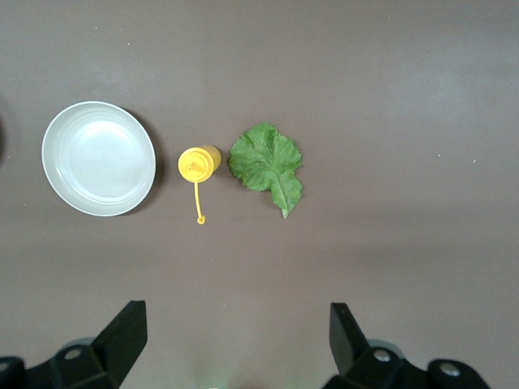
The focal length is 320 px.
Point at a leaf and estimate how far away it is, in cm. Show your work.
Location: (265, 157)
Edge pixels: (238, 139), (301, 188)
Span in the image = √((301 − 238)² + (188 − 139)²) = 80 px
Physical span ≈ 14.0 cm
Distance = focal length × physical span / span in the image = 320 × 14.0 / 80 = 56.0 cm
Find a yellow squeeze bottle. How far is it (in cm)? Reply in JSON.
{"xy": [199, 162], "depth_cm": 41.2}
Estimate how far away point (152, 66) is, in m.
0.532
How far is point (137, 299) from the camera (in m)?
0.617
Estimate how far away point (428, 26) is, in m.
0.513
